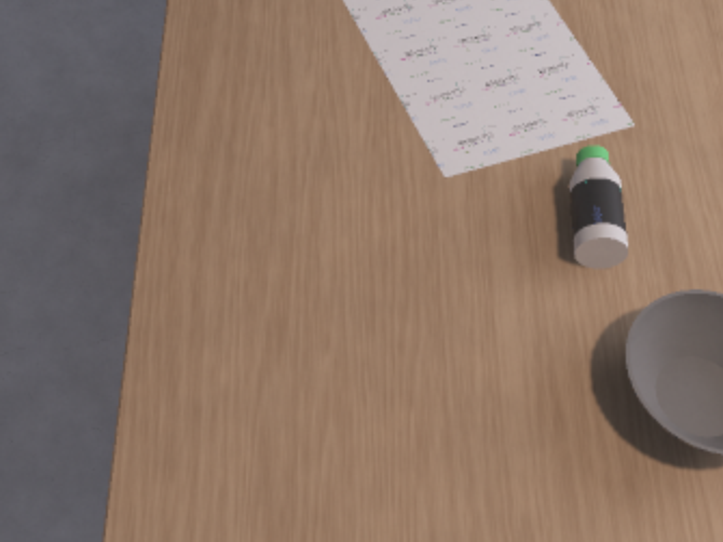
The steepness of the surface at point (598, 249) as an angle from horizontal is 89°.
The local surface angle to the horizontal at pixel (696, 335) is 47°.
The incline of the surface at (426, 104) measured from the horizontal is 0°.
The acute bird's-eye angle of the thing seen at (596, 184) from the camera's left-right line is 88°.
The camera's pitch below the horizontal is 55°.
